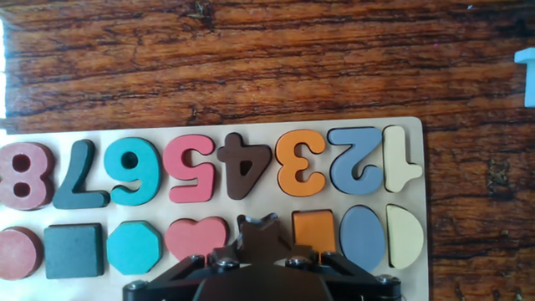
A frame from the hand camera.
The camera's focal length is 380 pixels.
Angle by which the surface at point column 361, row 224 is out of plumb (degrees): 86 degrees
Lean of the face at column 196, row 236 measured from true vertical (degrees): 86 degrees
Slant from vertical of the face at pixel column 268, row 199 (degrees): 89 degrees
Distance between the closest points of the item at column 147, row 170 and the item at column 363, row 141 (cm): 11 cm
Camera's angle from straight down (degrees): 3 degrees
